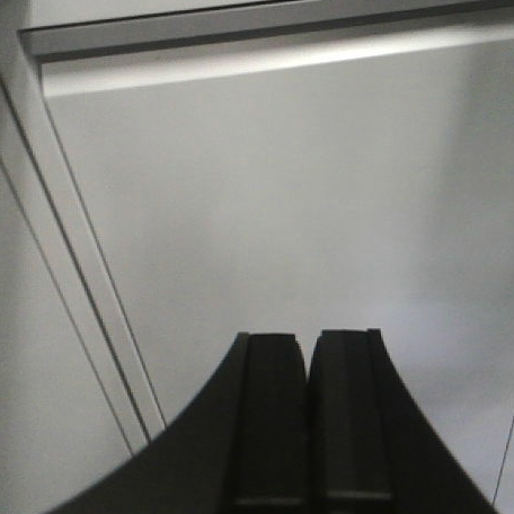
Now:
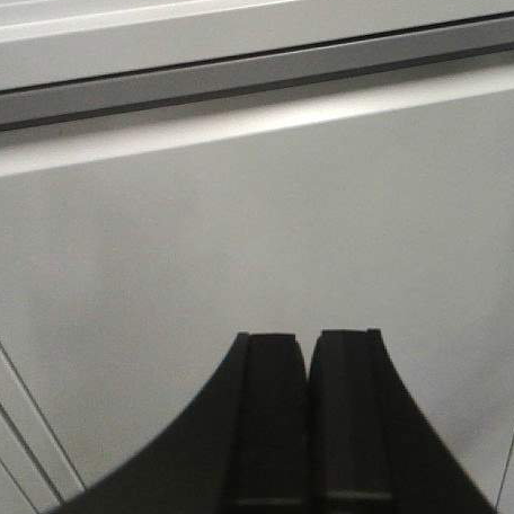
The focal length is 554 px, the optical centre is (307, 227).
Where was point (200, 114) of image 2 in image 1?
[256, 51]
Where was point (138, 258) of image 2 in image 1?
[199, 175]
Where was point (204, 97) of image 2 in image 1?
[261, 36]
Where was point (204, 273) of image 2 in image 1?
[253, 193]
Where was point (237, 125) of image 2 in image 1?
[286, 61]
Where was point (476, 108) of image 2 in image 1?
[491, 54]
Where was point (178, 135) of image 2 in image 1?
[238, 68]
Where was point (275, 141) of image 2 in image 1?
[317, 76]
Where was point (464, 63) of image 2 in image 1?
[482, 14]
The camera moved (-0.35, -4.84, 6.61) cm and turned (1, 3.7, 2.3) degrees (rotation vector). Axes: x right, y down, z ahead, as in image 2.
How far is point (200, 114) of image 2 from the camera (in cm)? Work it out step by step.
Same point in image 1: (256, 51)
Lens distortion: small
Without the rotation = (256, 51) rotated by (-1, -3.7, -2.3) degrees = (213, 63)
Disparity in y = 63 - 114 = -51 px
Pixels from centre = 63 - 227 = -164 px
Depth = (focal length * move down - pixels from centre * move ahead) / disparity = (554 * (-4.84) - (-164) * 6.61) / (-51) = (-2681.36 - (-1084.04)) / (-51) = -1597.32 / (-51) = 31.3 cm
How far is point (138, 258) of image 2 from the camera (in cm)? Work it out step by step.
Same point in image 1: (199, 175)
Lens distortion: small
Without the rotation = (199, 175) rotated by (-1, -3.7, -2.3) degrees = (160, 189)
Disparity in y = 189 - 258 = -69 px
Pixels from centre = 189 - 227 = -38 px
Depth = (focal length * move down - pixels from centre * move ahead) / disparity = (554 * (-4.84) - (-38) * 6.61) / (-69) = (-2681.36 - (-251.18)) / (-69) = -2430.18 / (-69) = 35.2 cm
